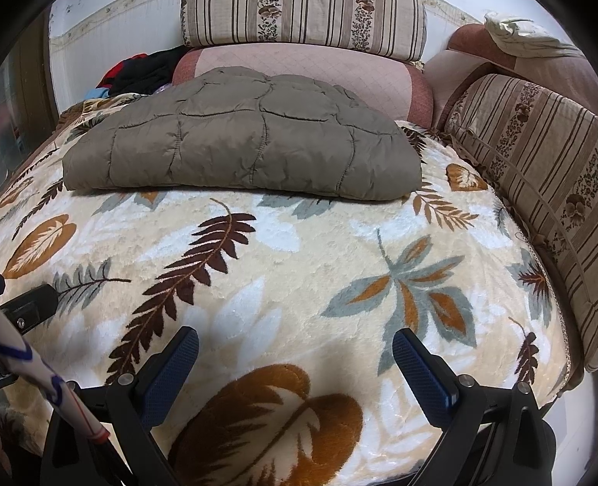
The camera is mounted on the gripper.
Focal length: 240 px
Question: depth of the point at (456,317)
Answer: 18.0 cm.

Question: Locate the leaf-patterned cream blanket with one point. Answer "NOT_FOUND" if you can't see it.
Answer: (299,257)

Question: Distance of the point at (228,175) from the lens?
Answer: 25.1 cm from the camera.

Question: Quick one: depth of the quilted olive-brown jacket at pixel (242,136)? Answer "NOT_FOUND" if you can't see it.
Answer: I'd estimate 22.9 cm.

